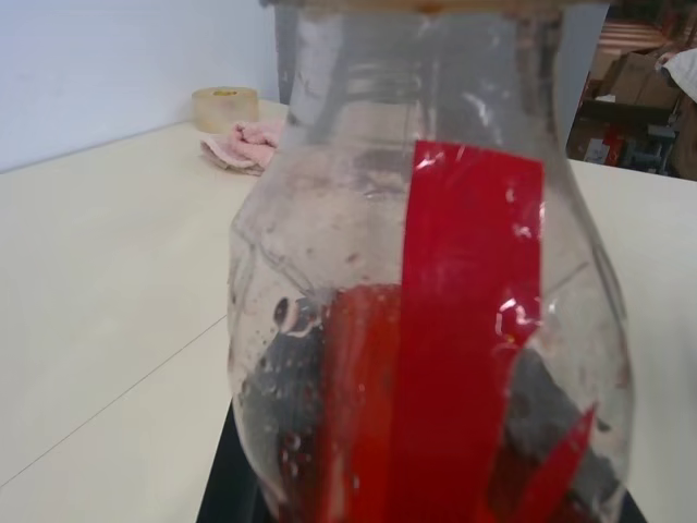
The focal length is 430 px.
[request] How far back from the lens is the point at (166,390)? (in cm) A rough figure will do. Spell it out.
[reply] Twenty-five centimetres
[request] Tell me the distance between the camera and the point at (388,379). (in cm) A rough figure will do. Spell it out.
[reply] Seven centimetres
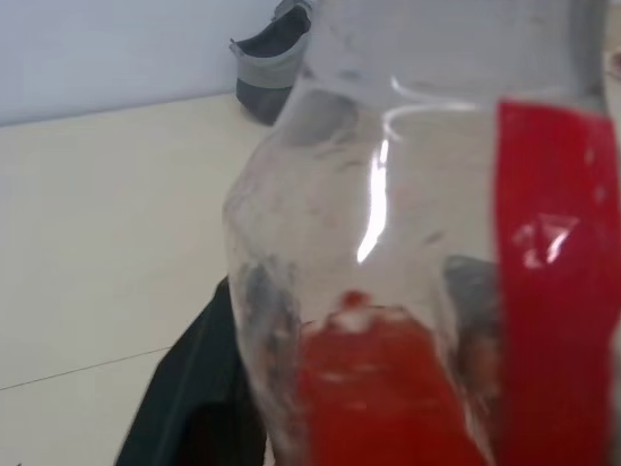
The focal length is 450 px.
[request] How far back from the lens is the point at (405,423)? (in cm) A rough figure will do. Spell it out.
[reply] Seven centimetres
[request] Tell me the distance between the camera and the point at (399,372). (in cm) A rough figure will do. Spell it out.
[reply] Eight centimetres
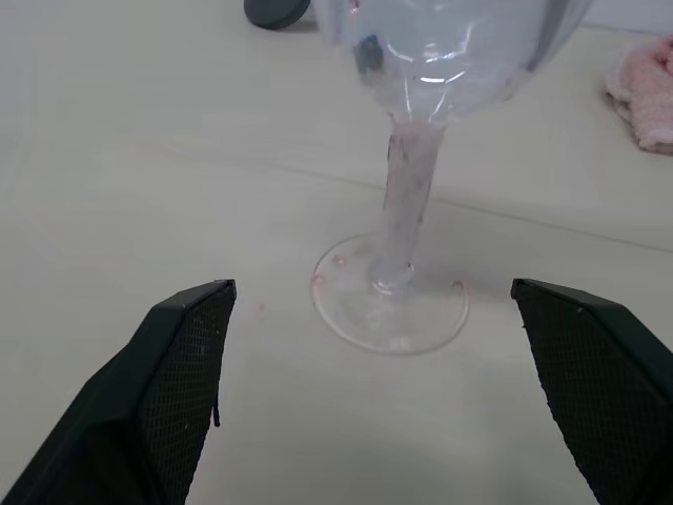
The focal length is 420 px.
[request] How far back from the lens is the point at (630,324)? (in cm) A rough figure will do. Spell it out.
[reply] Seven centimetres
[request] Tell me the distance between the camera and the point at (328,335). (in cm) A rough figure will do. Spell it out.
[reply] Seventeen centimetres
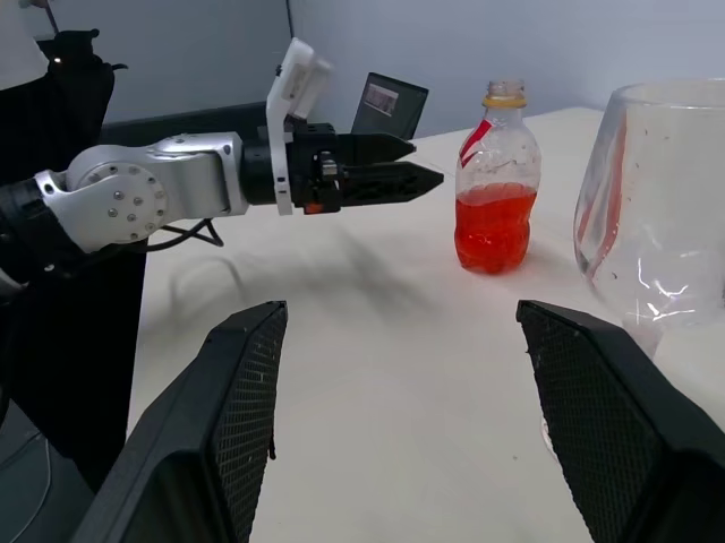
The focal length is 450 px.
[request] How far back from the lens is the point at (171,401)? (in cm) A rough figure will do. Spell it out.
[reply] Six centimetres
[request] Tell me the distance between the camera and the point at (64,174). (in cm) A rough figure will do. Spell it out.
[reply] Twenty-nine centimetres
